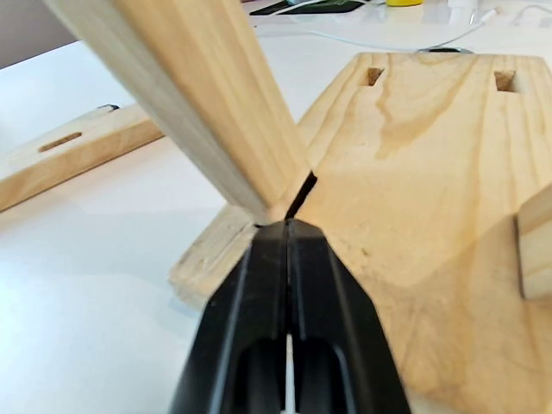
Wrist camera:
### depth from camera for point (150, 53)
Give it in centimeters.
6.5 cm from the camera.

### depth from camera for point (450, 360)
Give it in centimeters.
7.1 cm from the camera.

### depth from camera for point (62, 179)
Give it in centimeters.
20.8 cm from the camera.

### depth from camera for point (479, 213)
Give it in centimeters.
9.9 cm from the camera.

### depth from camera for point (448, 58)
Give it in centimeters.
19.4 cm from the camera.

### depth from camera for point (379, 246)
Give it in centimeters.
9.6 cm from the camera.

